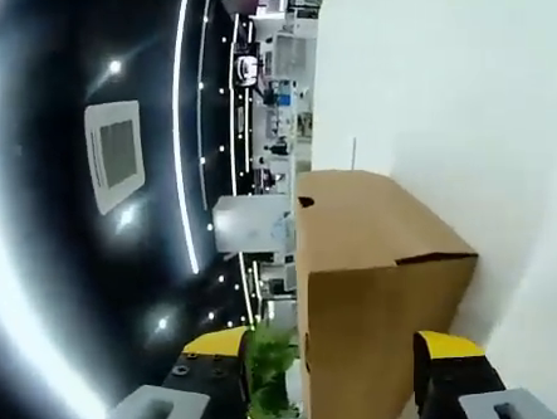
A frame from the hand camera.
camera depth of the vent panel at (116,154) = 219 centimeters
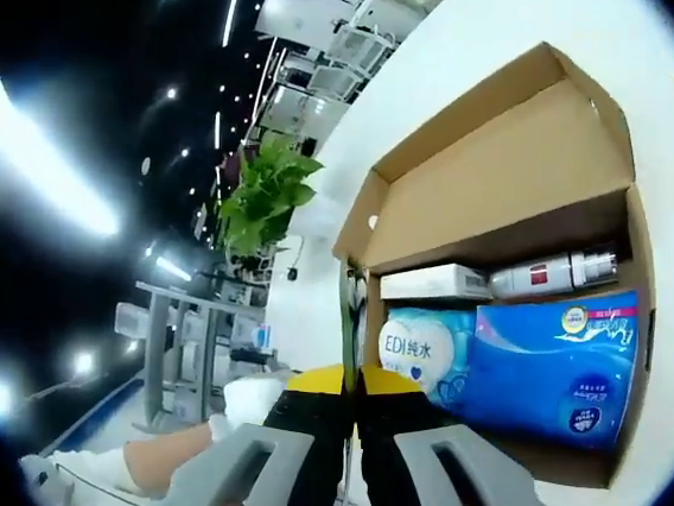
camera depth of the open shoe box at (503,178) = 15 centimeters
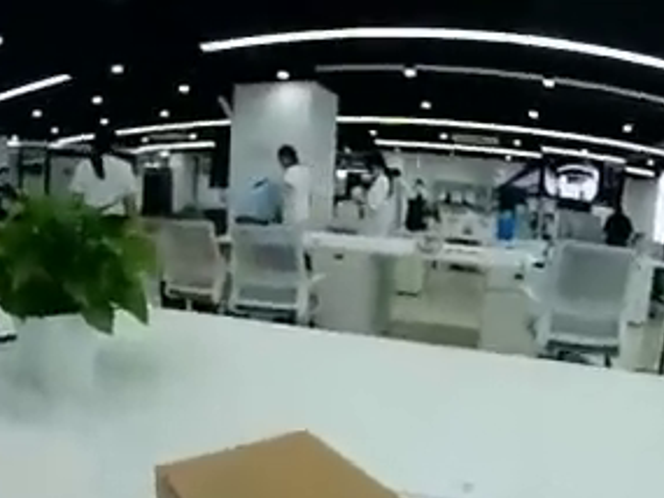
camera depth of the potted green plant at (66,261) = 67 centimeters
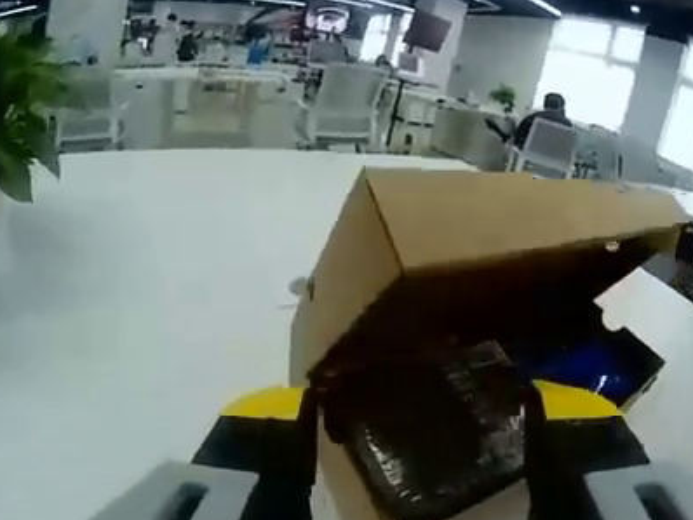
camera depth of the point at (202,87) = 320 centimeters
